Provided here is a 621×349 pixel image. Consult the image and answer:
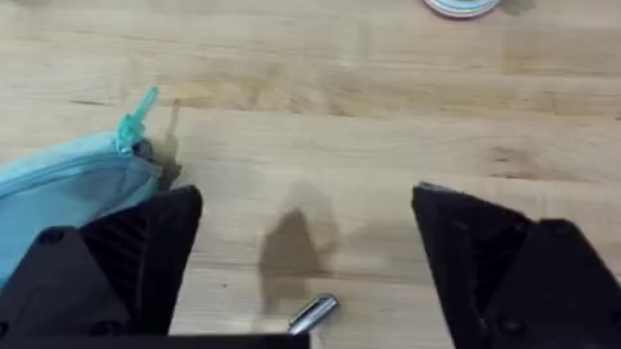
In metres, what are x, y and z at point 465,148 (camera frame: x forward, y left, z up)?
(0.393, -0.130, 0.022)

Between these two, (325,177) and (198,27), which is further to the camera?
(198,27)

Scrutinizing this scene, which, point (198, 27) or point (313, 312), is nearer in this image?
point (313, 312)

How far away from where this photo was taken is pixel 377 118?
0.401 meters

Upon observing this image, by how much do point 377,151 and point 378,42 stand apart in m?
0.099

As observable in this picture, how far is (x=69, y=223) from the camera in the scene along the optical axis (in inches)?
13.53

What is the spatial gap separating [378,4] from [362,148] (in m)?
0.135

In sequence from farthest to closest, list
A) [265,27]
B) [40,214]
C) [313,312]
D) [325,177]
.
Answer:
1. [265,27]
2. [325,177]
3. [313,312]
4. [40,214]

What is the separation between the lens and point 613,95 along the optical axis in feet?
1.298

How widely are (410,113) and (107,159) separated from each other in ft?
0.799

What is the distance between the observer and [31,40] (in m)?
0.430

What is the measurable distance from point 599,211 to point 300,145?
9.75 inches

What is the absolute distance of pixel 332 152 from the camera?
398 millimetres

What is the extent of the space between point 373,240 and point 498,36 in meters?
0.211

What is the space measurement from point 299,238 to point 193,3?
23.8cm

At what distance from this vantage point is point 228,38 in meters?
0.421

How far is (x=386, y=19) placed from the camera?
1.370 ft

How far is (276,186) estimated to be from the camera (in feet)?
1.294

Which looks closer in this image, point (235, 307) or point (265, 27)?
point (235, 307)

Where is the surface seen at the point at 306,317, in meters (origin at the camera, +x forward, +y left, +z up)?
(0.368, 0.004, -0.112)

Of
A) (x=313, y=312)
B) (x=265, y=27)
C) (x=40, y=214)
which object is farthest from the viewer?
(x=265, y=27)

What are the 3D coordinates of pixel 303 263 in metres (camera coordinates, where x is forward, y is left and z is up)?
(0.382, 0.006, -0.073)

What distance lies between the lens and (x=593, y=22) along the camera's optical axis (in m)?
0.408
